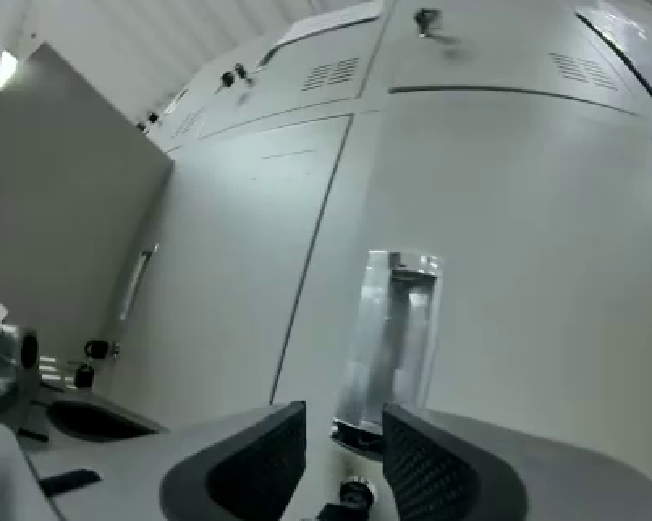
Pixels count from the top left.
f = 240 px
1. How far from the camera would you say the point at [127, 224] is?
12 in
2. How far from the camera would you say the point at [474, 199] is?
5 in
3. How far from the camera would you say the point at [429, 334] is?
5 in
4. How far from the camera would you say the point at [510, 408] is?
3 in
5. How far from the camera would you say the point at [463, 237] is?
5 in
6. How far from the camera would you say the point at [565, 326] is?
4 in
7. Tell me how far into the scene the point at [316, 65] sits, measured from the camera.
12 in
